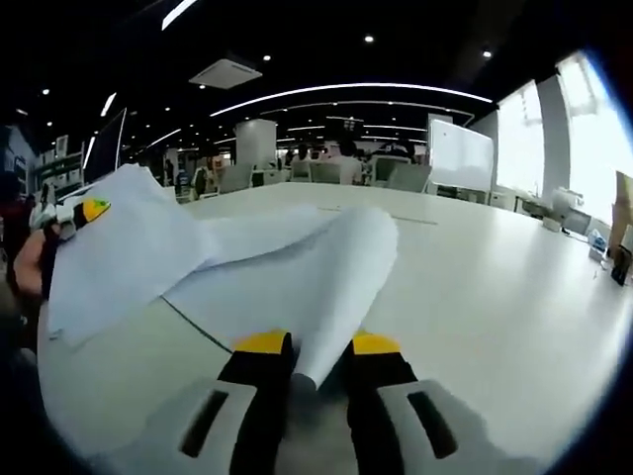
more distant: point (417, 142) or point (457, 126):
Point (417, 142)
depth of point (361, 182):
239 centimeters
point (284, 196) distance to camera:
67 centimeters
